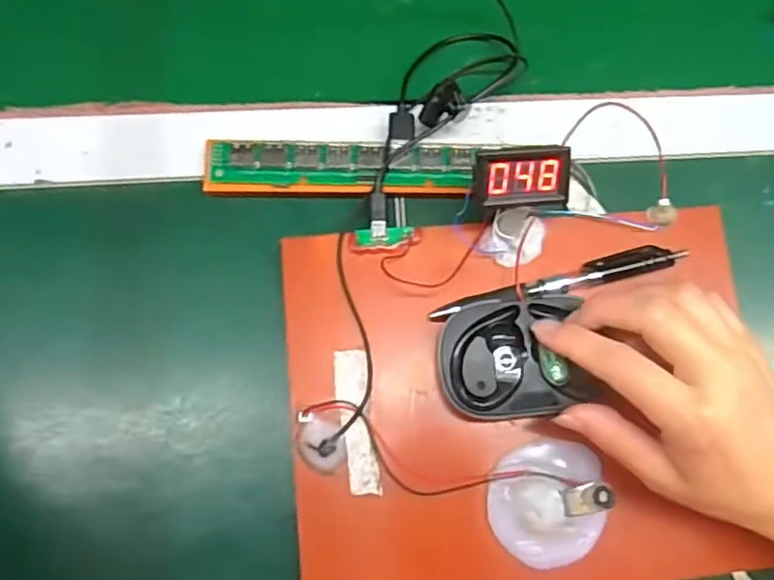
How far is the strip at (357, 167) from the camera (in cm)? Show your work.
Endpoints: (204, 166), (473, 171)
True size ≈ 14.9 cm
Size in pixels = √((473 - 204)² + (171 - 166)²) = 269 px
Focal length ≈ 630 px
Distance = focal length × true size / size in pixels = 630 × 14.9 / 269 = 34.9 cm
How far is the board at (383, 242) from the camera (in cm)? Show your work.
Endpoints: (353, 239), (413, 236)
True size ≈ 3.3 cm
Size in pixels = √((413 - 353)² + (239 - 236)²) = 60 px
Distance = focal length × true size / size in pixels = 630 × 3.3 / 60 = 34.6 cm
